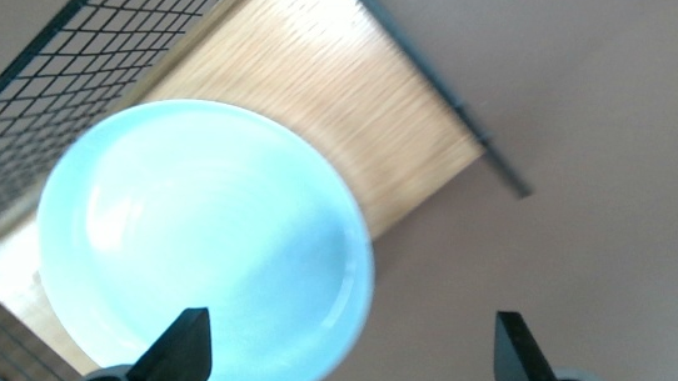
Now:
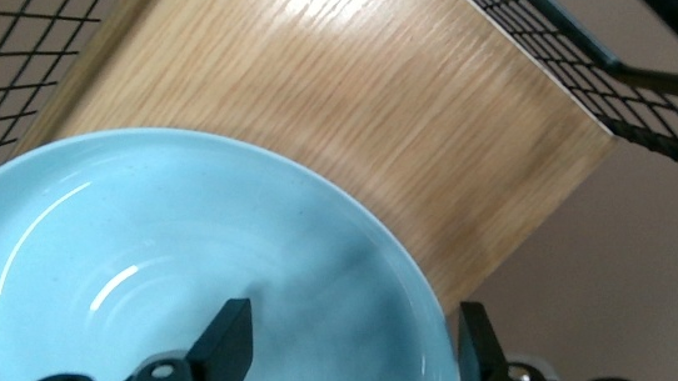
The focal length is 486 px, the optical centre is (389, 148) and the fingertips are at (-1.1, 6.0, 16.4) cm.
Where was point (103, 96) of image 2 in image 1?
[178, 77]
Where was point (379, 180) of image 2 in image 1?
[341, 150]
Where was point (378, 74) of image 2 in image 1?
[346, 88]
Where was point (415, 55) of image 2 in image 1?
[369, 81]
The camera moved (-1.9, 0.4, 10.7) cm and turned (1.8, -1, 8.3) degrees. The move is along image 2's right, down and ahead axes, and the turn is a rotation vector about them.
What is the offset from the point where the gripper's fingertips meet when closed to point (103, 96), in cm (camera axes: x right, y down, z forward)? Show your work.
In image 1: (178, 77)
Lens distortion: small
Corrected for the turn = (178, 77) rotated by (-1.8, 1, -8.3) degrees = (182, 123)
Shift in x = 182 - 103 = 79 px
Pixels from centre = 182 - 389 = -207 px
Depth = (focal length * move right - pixels from centre * move ahead) / shift = (486 * (-1.9) - (-207) * 10.7) / 79 = (-923.4 - (-2214.9)) / 79 = 1291.5 / 79 = 16.3 cm
Right of the camera = (x - centre x) * depth / focal length = (103 - 389) * 16.3 / 486 = -9.6 cm
Down from the camera = (y - centre y) * depth / focal length = (96 - 148) * 16.3 / 486 = -1.7 cm
Offset = (right, down, depth) - fingertips = (-9.6, -1.7, 16.3) - (-1.1, 6.0, 16.4) = (-8.5, -7.7, -0.1) cm
Would the fingertips close on that exact spot? no
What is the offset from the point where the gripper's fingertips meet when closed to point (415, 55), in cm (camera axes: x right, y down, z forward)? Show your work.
In image 1: (369, 81)
Lens distortion: small
Corrected for the turn = (369, 81) rotated by (-1.8, 1, -8.3) degrees = (369, 99)
Shift in x = 369 - 415 = -46 px
Pixels from centre = 369 - 389 = -20 px
Depth = (focal length * move right - pixels from centre * move ahead) / shift = (486 * (-1.9) - (-20) * 10.7) / (-46) = (-923.4 - (-214)) / (-46) = -709.4 / (-46) = 15.4 cm
Right of the camera = (x - centre x) * depth / focal length = (415 - 389) * 15.4 / 486 = 0.8 cm
Down from the camera = (y - centre y) * depth / focal length = (55 - 148) * 15.4 / 486 = -2.9 cm
Offset = (right, down, depth) - fingertips = (0.8, -2.9, 15.4) - (-1.1, 6.0, 16.4) = (1.9, -8.9, -1.0) cm
Would the fingertips close on that exact spot? no
